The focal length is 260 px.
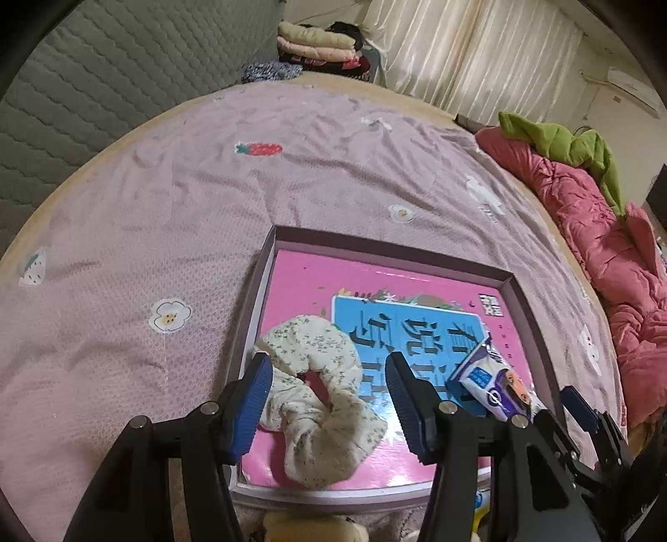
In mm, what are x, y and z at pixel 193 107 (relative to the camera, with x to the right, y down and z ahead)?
(-344, -460, 447)

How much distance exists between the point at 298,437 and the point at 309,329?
0.074 meters

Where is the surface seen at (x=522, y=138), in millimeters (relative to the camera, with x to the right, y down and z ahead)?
(708, -564, 613)

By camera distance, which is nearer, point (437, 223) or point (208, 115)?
point (437, 223)

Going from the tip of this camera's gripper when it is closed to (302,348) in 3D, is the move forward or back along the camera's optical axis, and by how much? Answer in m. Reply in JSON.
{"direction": "forward", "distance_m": 0.032}

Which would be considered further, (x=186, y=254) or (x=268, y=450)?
(x=186, y=254)

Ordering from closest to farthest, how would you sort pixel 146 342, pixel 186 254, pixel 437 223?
pixel 146 342
pixel 186 254
pixel 437 223

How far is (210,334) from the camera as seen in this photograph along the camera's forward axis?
184 millimetres

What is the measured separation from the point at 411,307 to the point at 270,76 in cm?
117.9

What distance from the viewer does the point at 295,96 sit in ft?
1.814

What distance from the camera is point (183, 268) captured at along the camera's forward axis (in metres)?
0.208

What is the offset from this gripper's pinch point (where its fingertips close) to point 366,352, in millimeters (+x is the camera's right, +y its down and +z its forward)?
(29, 15, 72)

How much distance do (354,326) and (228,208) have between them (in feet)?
0.629

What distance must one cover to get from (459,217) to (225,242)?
327 mm

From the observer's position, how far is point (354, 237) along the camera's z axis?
25.0 centimetres

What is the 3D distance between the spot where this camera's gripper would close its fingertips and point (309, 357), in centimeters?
3.6

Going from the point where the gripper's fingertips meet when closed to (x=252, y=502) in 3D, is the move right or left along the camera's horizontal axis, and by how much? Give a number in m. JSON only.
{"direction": "left", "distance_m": 0.043}

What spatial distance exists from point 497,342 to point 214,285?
294 millimetres

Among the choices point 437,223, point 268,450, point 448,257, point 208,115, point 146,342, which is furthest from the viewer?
point 208,115

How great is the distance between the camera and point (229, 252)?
0.765ft

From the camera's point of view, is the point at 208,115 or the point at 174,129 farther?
the point at 208,115

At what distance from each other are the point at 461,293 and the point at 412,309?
0.079 m

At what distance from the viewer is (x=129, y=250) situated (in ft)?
0.652

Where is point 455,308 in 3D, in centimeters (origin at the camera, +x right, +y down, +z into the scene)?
(13.5, 1.8, 25.4)

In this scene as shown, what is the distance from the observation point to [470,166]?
0.529m

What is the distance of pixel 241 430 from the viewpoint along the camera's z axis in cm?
7.1

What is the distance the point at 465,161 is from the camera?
54.4cm
